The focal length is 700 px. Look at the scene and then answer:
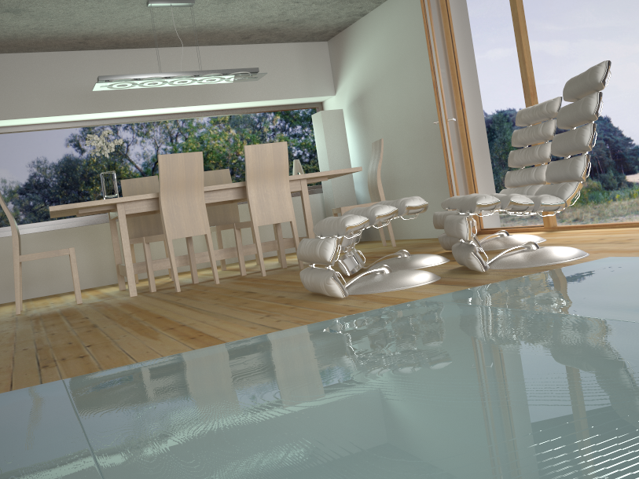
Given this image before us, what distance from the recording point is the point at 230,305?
383 centimetres

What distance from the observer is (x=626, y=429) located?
117 cm

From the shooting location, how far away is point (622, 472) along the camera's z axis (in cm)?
102

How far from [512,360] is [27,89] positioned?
21.3 feet

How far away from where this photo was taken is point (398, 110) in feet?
23.2

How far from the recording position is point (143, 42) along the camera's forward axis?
7.22m

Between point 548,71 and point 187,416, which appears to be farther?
point 548,71

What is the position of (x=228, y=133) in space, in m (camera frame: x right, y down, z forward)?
(-1.08, -1.26, 8.24)

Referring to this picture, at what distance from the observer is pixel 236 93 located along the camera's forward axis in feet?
25.7

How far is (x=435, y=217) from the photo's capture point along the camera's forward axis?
196 inches

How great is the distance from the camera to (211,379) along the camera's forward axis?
2048 millimetres

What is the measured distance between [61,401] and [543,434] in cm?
142

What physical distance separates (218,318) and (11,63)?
16.0 ft

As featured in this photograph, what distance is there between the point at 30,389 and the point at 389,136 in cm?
552

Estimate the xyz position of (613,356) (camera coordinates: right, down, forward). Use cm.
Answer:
(68, 27, 163)

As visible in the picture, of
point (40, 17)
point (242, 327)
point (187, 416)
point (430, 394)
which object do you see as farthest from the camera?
point (40, 17)

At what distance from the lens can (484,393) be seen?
1.50m

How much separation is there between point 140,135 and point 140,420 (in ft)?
21.4

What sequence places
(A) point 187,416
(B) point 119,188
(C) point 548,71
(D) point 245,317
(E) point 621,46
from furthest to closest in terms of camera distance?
1. (B) point 119,188
2. (C) point 548,71
3. (E) point 621,46
4. (D) point 245,317
5. (A) point 187,416

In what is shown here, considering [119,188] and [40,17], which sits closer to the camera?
[40,17]

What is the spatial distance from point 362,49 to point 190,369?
5.94m

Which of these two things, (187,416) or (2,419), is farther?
(2,419)

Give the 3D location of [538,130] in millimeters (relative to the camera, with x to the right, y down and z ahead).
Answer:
(1529, -759, 4799)
